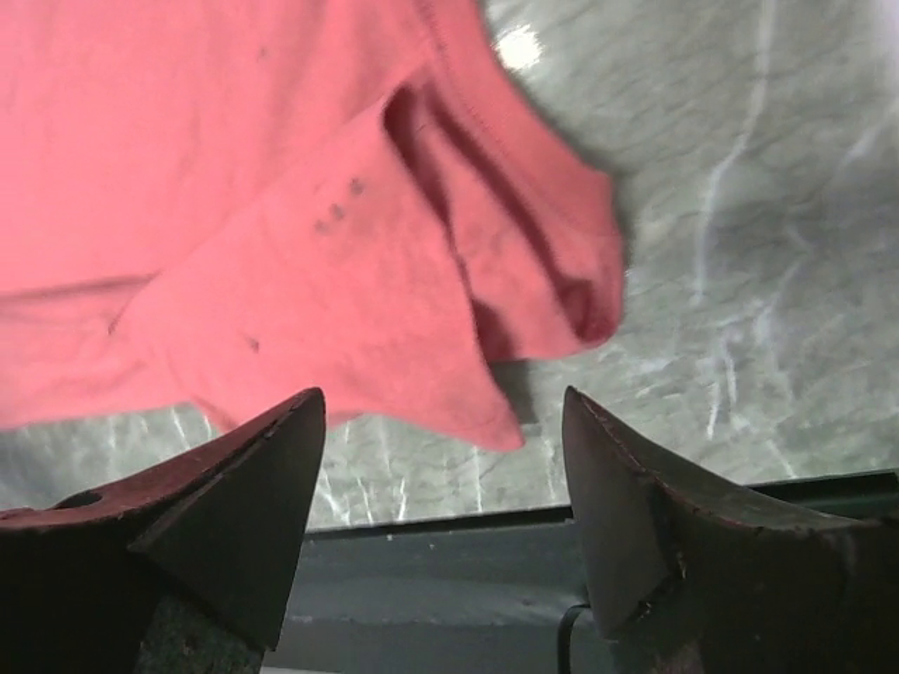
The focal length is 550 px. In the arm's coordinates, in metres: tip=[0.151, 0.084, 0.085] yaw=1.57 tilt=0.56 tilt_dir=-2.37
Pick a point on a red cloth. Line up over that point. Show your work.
Red cloth: pixel (267, 200)
Going straight down, the gripper lands at: (527, 299)
Offset right in the image ≈ -0.120 m
Offset up in the image ≈ 0.026 m
Image right, in the arm's axes = (cos(yaw), sin(yaw)) = (cos(1.57), sin(1.57)) = (0.001, 1.000)
Image up, in the arm's axes = (-sin(yaw), cos(yaw)) = (-1.000, 0.001)
Move = offset right · image right + offset up · image up = -0.120 · (0.001, 1.000) + 0.026 · (-1.000, 0.001) = (-0.026, -0.120) m
Target = tip + move = (0.151, 0.084) + (-0.026, -0.120) = (0.125, -0.036) m
Length of the move = √((-0.026)² + (-0.120)²) = 0.123 m
Lined up already (within 0.02 m)? 0.123 ≥ 0.02, so no
